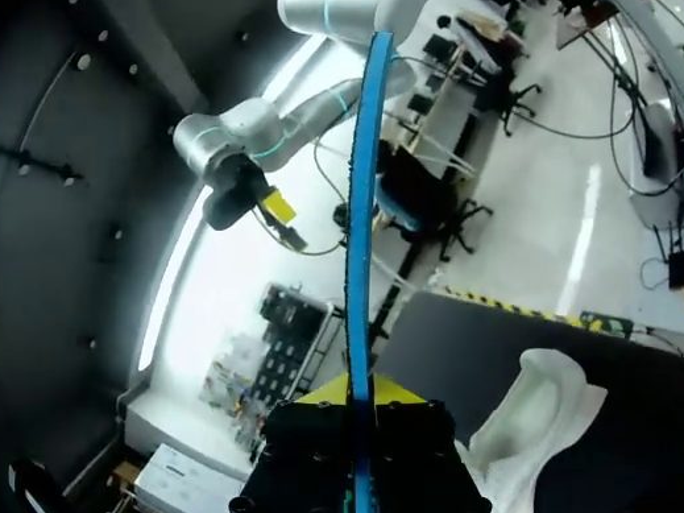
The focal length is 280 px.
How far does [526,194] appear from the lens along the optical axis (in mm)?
1637

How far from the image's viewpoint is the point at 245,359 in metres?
2.682

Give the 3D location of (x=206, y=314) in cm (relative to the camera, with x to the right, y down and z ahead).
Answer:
(-164.0, 67.3, 301.1)

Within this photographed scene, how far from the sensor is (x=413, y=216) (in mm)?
2115

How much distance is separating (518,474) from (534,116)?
270.9cm

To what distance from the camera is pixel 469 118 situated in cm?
331.3

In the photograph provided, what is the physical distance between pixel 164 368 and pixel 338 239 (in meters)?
2.920

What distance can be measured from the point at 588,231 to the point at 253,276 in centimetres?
304.6

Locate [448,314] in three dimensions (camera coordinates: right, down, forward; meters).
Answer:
(0.251, 0.136, 0.612)

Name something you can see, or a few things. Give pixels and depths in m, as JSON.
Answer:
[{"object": "insole", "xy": [359, 210], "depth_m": 0.084}, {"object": "shoe", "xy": [533, 422], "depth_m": 0.192}]

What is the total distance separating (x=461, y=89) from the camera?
328.9 cm

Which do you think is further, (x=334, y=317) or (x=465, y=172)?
(x=334, y=317)

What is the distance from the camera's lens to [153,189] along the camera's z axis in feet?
8.679

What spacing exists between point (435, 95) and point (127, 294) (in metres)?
4.447

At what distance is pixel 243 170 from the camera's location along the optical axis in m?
0.346

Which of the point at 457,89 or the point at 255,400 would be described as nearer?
the point at 255,400

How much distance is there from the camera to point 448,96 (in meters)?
3.285

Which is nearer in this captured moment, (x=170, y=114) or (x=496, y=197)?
(x=496, y=197)
